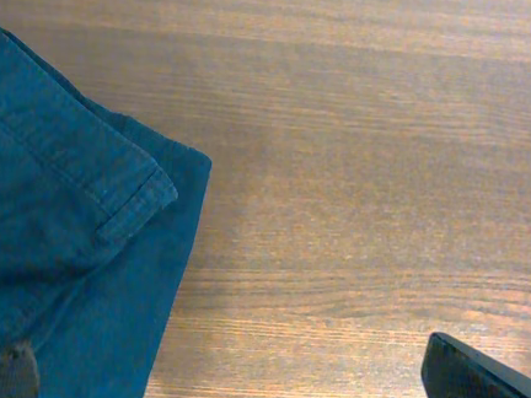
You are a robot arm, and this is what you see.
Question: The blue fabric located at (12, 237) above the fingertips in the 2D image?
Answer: yes

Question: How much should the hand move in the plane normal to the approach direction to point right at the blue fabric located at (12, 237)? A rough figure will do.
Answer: left 11cm and down 2cm

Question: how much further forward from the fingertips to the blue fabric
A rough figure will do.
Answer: approximately 10cm

